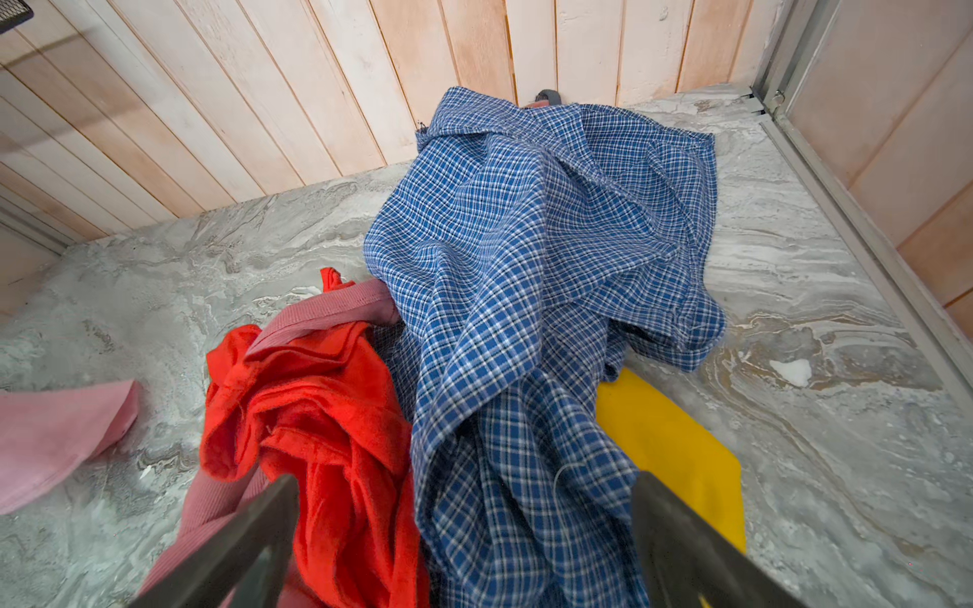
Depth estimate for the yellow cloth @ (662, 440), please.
179 mm
